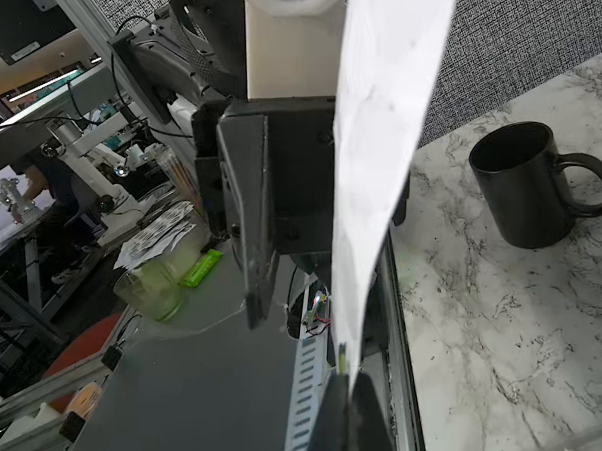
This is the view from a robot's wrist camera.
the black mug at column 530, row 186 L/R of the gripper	right
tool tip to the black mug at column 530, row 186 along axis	28.6cm
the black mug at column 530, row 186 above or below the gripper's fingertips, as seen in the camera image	above
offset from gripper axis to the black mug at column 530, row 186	17.3cm right; 9.8cm down
